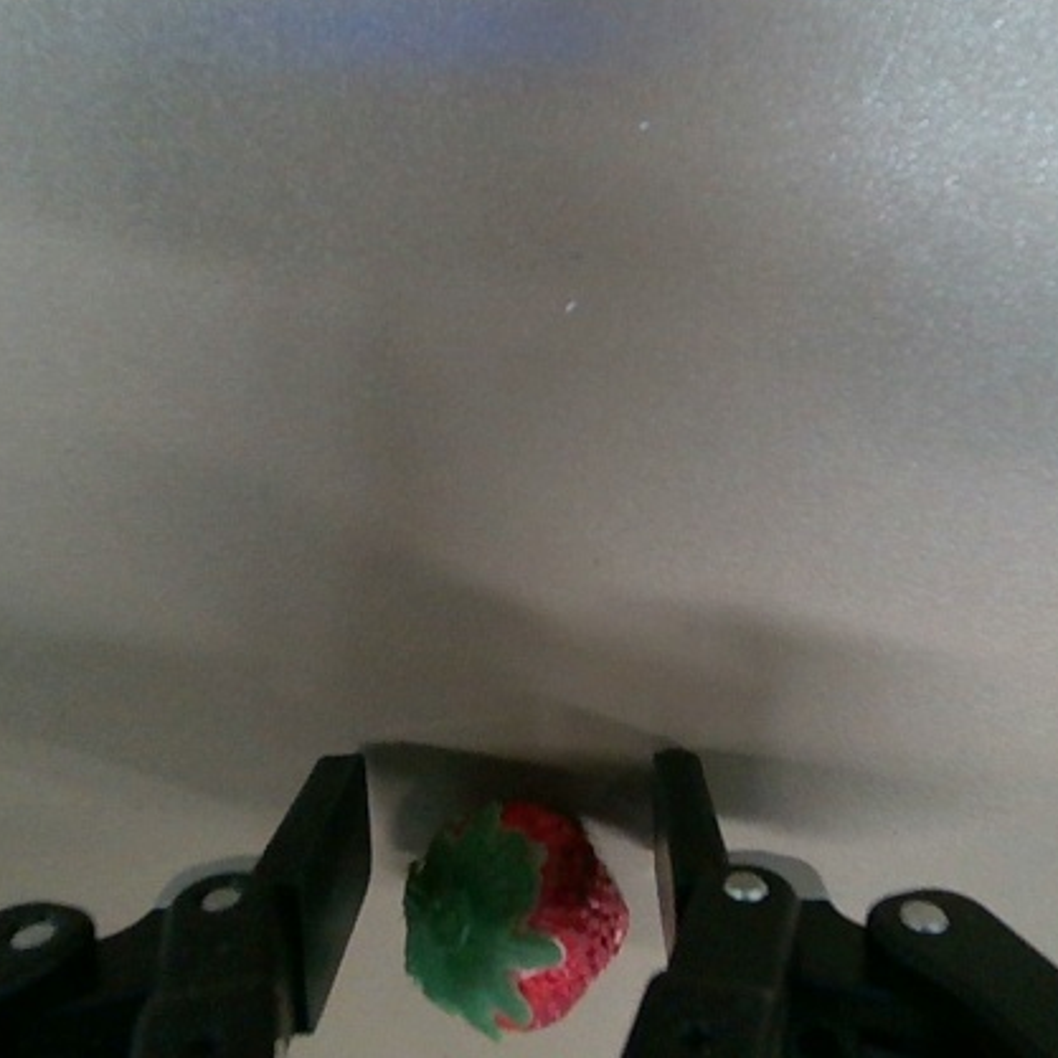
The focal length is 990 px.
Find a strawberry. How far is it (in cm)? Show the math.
Position in the image: (513, 907)
Endpoints: (439, 1003), (582, 825)
Size in pixels = √((582 − 439)² + (1003 − 825)²) = 228 px
Actual size ≈ 3.2 cm
Distance from the camera = focal length × actual size / size in pixels = 990 × 3.2 / 228 = 13.9 cm
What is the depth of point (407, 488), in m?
0.142
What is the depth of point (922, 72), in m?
0.117
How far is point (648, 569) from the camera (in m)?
0.143
